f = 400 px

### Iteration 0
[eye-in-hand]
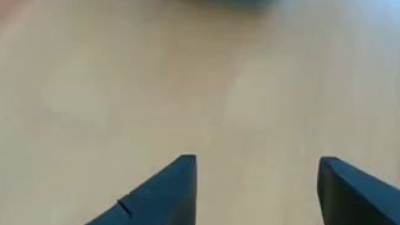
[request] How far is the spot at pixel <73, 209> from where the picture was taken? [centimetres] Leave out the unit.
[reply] 17.7
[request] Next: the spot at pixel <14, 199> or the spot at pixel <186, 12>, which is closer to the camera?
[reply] spot at pixel <14, 199>

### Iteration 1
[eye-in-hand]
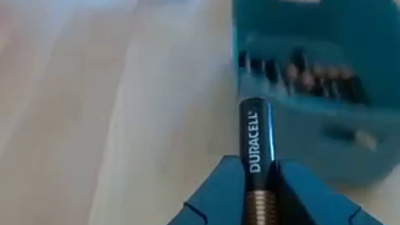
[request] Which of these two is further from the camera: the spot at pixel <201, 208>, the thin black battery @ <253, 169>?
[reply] thin black battery @ <253, 169>
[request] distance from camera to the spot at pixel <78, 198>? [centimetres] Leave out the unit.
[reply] 18.3
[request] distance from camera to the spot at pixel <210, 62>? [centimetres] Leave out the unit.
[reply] 27.3
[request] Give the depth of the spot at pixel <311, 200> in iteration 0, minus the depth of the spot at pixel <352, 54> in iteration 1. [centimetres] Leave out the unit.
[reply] -8.6
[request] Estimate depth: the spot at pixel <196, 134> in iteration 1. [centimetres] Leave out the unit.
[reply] 22.1

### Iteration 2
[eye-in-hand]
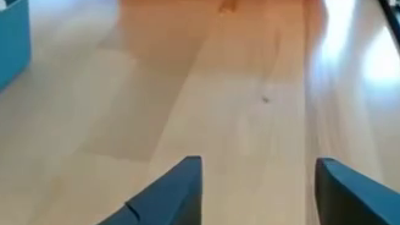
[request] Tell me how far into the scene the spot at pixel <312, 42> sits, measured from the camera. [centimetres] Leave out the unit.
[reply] 38.2
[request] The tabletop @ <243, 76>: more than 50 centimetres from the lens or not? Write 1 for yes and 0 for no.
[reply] 0
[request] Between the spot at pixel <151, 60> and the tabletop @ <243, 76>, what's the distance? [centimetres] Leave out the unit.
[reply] 8.0
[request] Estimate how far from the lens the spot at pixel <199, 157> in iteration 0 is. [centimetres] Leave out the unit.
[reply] 19.8
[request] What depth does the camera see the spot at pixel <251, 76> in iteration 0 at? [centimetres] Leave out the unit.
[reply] 23.3
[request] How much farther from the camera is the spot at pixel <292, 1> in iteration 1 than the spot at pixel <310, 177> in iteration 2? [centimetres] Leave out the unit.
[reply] 5.0
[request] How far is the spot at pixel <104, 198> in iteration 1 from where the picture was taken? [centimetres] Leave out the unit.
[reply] 18.4
